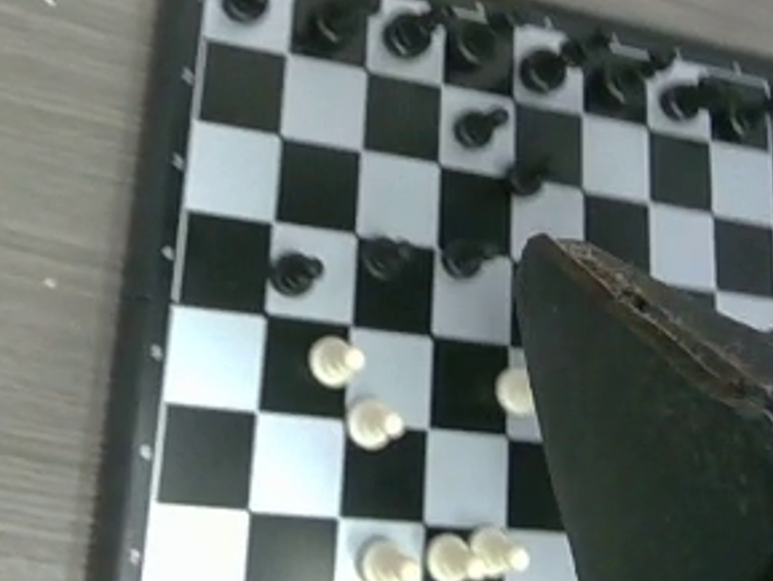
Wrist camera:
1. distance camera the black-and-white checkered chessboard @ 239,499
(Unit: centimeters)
33.8
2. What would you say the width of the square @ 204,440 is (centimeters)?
3.0
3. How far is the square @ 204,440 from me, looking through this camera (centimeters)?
33.9
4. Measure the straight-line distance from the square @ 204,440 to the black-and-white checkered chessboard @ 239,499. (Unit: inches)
0.9
